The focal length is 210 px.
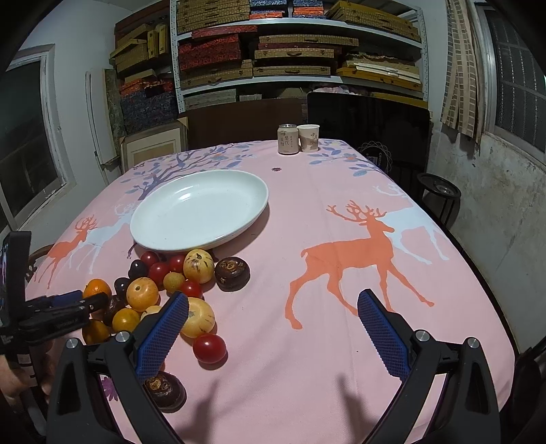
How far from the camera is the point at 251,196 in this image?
38.9cm

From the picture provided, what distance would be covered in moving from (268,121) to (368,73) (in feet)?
2.64

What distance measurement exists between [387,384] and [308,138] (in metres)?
0.63

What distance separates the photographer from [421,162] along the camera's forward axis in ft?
4.39

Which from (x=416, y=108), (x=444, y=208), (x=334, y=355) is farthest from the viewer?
(x=444, y=208)

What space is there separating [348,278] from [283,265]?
8.3 cm

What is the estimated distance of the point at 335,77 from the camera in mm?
1133

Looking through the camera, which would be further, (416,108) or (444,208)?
(444,208)

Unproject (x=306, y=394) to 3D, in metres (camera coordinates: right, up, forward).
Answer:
(0.027, -0.137, 0.137)

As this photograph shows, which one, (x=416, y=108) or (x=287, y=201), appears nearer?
(x=287, y=201)

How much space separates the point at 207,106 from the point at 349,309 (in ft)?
5.04

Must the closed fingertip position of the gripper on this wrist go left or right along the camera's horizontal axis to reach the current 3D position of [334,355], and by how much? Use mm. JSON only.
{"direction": "right", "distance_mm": 54}

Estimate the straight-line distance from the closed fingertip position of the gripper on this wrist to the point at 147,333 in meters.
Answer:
0.08

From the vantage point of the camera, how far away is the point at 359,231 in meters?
0.31

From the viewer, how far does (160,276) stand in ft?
0.77

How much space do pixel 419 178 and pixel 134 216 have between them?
5.163ft

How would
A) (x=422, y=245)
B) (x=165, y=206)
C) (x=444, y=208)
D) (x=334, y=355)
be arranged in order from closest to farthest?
(x=334, y=355)
(x=422, y=245)
(x=165, y=206)
(x=444, y=208)

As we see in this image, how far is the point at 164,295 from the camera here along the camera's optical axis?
23.2 cm

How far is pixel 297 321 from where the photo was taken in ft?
0.66

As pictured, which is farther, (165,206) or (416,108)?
(416,108)

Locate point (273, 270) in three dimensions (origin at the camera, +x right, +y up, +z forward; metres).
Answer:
(-0.001, -0.047, 0.260)

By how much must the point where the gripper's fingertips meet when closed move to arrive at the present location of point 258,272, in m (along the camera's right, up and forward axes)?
(-0.021, -0.013, 0.130)

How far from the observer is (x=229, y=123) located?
131.6 centimetres

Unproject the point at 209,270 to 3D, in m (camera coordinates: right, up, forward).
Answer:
(-0.075, -0.043, 0.232)

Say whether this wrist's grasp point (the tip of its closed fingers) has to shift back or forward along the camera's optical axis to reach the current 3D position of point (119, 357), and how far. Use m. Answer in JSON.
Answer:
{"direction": "back", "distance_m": 0.080}

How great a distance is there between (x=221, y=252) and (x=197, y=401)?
0.654 ft

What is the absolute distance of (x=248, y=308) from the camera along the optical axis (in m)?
0.22
